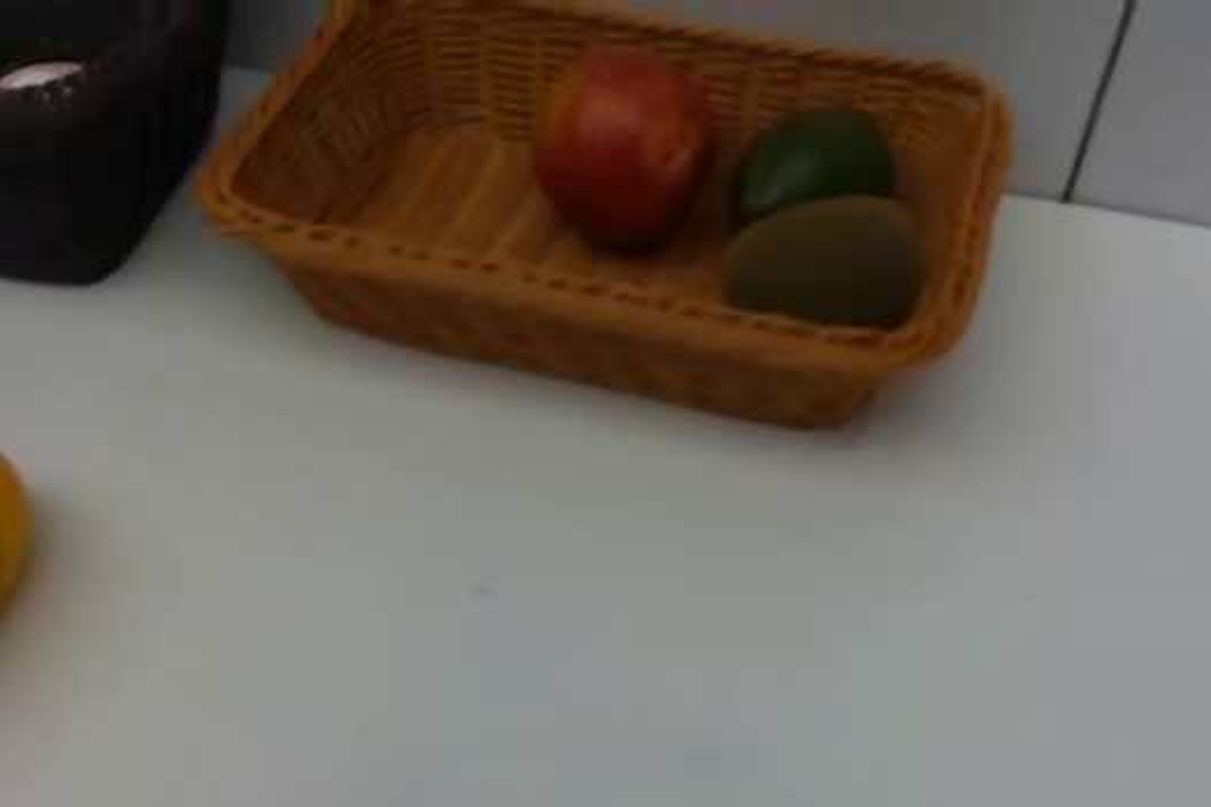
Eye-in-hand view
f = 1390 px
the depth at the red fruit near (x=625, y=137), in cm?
55.7 centimetres or so.
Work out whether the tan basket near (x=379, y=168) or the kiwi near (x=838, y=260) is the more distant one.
Farther: the tan basket
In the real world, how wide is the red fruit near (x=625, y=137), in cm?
That'd be about 6.6 centimetres.
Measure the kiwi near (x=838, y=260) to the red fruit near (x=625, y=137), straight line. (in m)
Estimated: 0.104 metres.
